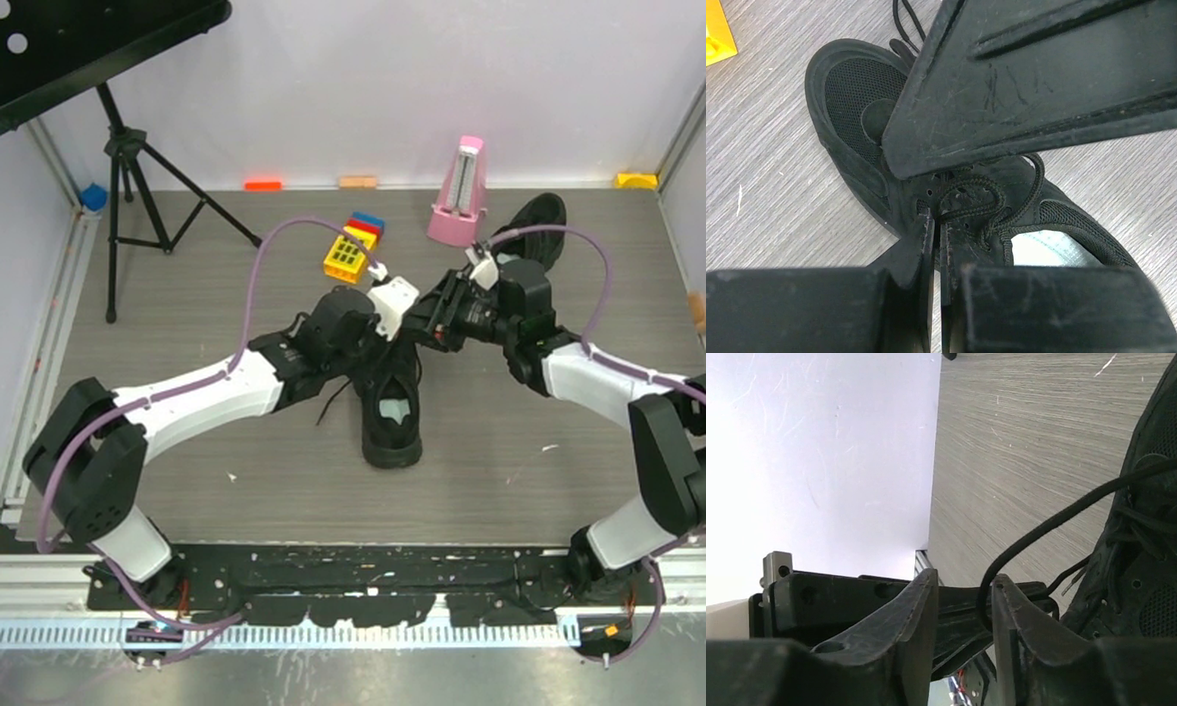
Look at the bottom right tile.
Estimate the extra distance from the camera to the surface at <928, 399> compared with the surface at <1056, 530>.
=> 37.1 centimeters
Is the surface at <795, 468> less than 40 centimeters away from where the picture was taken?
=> no
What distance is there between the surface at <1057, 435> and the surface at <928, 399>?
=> 43.6 centimeters
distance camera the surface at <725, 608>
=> 15.9 centimeters
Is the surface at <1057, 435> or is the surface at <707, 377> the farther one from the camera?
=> the surface at <707, 377>
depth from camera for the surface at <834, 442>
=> 72.0 centimeters
